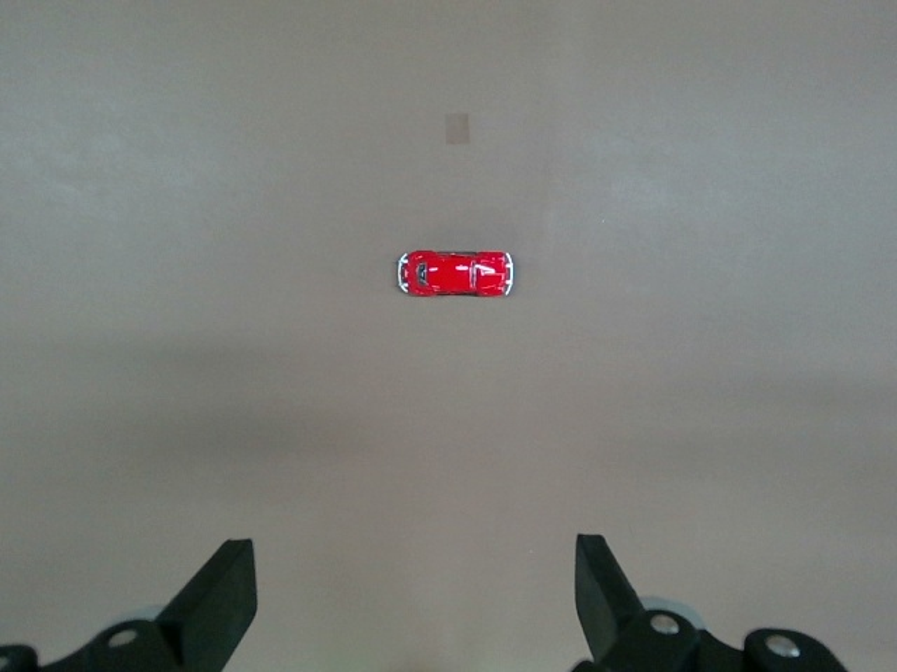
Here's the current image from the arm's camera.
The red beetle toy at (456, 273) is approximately 4.2 centimeters in width.
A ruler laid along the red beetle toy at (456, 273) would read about 11.9 centimeters.
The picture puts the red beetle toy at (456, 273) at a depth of 53.9 centimeters.
